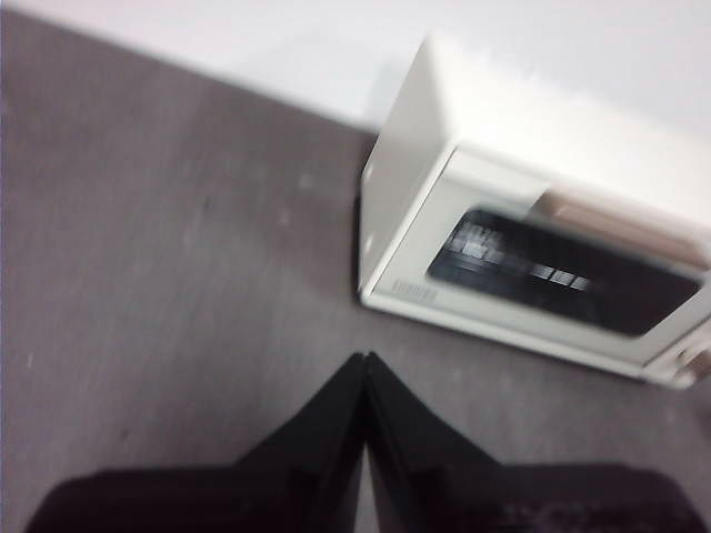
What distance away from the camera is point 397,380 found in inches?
4.33

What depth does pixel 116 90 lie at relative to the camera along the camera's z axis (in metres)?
0.553

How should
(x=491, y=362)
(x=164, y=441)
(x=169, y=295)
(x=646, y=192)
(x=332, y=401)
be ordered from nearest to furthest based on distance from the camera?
(x=332, y=401)
(x=164, y=441)
(x=646, y=192)
(x=169, y=295)
(x=491, y=362)

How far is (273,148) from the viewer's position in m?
0.591

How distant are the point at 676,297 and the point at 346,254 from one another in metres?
0.293

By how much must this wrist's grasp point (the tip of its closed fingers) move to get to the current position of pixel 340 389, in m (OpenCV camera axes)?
(-0.005, -0.001, -0.026)

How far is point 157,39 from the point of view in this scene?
619 mm

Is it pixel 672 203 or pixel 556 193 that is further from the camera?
pixel 672 203

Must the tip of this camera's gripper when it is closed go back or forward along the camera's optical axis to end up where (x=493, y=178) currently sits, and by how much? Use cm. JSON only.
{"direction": "forward", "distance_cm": 20.8}

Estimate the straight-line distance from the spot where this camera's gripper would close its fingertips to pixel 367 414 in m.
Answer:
0.022

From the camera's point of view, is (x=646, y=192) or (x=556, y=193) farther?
(x=646, y=192)

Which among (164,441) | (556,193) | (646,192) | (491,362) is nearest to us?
(164,441)

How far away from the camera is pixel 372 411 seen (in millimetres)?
105

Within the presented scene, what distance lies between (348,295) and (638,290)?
246mm

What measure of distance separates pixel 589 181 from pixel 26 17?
2.103ft

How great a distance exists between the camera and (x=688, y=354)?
0.468 meters

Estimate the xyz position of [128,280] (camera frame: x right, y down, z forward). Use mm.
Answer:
(-182, 10, 392)

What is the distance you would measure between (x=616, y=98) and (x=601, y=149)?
0.350 m

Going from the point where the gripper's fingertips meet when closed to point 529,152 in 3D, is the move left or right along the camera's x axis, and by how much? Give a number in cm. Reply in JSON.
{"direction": "right", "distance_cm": 11.1}

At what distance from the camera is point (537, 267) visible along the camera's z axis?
0.403m

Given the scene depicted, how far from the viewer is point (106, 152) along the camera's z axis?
480 millimetres

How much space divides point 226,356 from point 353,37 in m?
0.436

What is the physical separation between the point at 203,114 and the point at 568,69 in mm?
457

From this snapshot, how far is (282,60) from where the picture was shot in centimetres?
64.1

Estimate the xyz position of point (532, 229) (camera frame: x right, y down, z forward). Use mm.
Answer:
(125, -28, 373)

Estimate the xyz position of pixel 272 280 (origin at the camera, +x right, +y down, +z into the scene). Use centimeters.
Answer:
(-8.1, 1.2, 44.8)

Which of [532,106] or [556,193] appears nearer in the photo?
[556,193]
